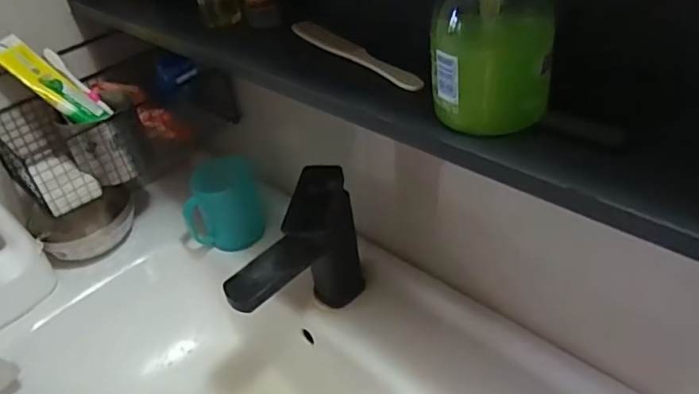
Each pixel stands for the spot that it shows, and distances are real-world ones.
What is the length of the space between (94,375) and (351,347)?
328mm

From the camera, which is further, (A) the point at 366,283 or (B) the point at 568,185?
(A) the point at 366,283

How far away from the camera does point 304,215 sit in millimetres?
521

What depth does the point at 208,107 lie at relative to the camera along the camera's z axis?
2.636ft

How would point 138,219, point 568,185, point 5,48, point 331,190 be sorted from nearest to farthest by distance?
1. point 568,185
2. point 331,190
3. point 5,48
4. point 138,219

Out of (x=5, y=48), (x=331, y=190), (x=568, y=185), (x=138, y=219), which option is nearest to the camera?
(x=568, y=185)

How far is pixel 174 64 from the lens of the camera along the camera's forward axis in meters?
0.667

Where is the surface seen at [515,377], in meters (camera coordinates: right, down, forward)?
(0.160, 0.174, 0.540)

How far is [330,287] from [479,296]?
0.535 ft

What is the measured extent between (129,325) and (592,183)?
0.606 m

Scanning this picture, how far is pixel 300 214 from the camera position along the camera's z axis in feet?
1.707

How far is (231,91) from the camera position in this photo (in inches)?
30.56

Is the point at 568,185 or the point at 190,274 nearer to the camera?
the point at 568,185

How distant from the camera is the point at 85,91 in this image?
719 mm

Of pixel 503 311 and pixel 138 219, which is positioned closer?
pixel 503 311

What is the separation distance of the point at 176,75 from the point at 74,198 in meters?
0.187

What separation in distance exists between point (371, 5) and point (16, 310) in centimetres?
56.6

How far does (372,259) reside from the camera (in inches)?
26.46

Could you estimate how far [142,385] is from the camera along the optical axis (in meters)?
0.713

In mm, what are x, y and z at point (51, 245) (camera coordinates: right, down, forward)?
(-374, 61, 702)

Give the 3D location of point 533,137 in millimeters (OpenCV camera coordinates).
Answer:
(114, -37, 348)

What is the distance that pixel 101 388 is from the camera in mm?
688

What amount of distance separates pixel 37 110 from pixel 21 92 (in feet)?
0.096
